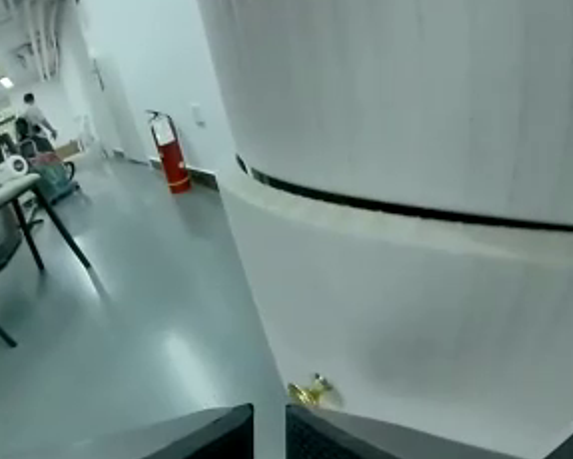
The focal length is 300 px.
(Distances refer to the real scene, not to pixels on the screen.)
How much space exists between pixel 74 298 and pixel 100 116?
10.876 ft

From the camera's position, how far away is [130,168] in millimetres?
2624

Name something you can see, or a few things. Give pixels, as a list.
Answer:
- drawer (470, 318)

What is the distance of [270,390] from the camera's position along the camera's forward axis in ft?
1.78

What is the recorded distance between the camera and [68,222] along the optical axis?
1672 millimetres

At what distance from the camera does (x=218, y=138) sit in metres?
1.33

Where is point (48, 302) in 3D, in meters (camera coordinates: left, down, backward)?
(0.896, 0.256, -0.918)

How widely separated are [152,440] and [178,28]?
1475mm

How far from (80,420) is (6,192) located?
2.446ft

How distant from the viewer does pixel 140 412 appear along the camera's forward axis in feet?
1.70

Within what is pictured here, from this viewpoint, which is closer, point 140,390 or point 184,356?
point 140,390

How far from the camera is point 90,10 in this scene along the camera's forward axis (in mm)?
1978

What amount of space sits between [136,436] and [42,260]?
125.6 centimetres

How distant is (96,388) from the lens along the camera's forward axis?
0.57 metres

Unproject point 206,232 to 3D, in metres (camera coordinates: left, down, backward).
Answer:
(0.323, 0.009, -1.191)

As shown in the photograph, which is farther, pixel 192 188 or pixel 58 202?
pixel 58 202

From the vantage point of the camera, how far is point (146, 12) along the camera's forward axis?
1308 millimetres

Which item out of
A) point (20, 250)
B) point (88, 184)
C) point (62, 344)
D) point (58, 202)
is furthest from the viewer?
point (88, 184)
